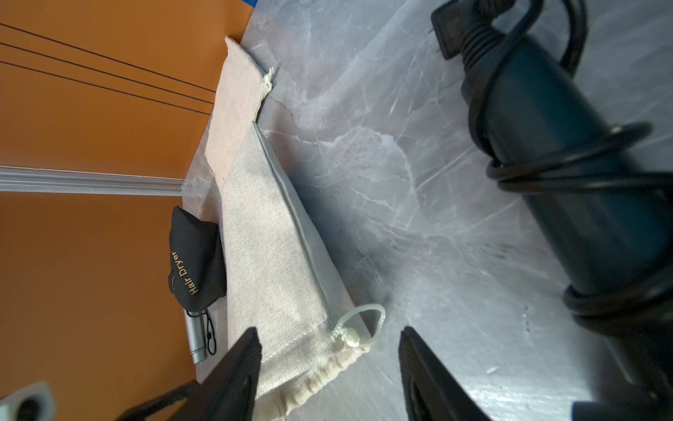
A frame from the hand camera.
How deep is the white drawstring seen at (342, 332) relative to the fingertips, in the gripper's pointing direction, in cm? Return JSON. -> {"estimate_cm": 3.8}
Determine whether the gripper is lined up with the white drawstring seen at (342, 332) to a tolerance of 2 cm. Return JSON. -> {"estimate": false}
